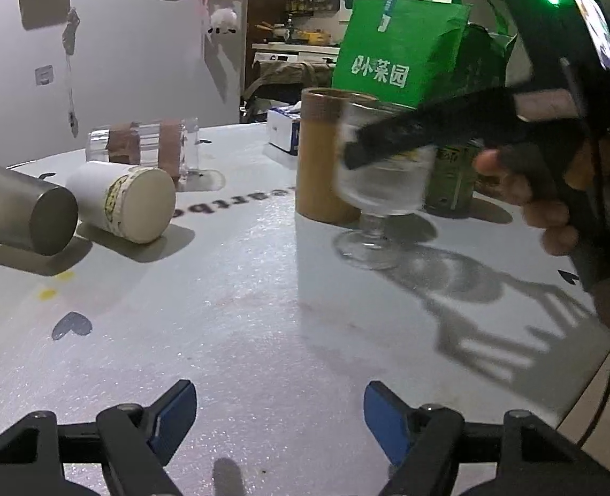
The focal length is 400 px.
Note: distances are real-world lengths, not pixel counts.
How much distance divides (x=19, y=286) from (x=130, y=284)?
9.9 centimetres

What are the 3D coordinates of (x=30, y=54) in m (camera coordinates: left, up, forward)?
(0.794, 0.610, 0.879)

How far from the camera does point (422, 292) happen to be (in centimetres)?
29.7

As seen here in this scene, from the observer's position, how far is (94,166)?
325mm

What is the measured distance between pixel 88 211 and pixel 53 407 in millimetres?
193

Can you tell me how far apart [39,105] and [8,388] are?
1.145 meters

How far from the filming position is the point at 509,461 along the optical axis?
0.066 meters

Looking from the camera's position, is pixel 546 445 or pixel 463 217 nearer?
pixel 546 445

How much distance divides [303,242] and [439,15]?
0.440 metres

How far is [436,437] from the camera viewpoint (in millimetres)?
80

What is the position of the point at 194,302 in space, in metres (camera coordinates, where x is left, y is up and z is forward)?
(0.075, -0.036, 0.262)

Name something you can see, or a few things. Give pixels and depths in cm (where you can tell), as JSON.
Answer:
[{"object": "tall brown paper cup", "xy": [324, 154], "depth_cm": 35.8}, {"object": "ribbed stemmed glass", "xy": [380, 189]}, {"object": "white table", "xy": [228, 312], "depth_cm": 25.6}]

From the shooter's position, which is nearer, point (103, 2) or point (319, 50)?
point (103, 2)

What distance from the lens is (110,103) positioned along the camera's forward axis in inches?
43.58

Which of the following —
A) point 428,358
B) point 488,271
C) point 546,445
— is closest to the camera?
point 546,445

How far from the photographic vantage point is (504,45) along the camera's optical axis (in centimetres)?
60.2

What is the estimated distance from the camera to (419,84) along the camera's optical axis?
55.4cm

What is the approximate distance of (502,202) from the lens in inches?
20.12
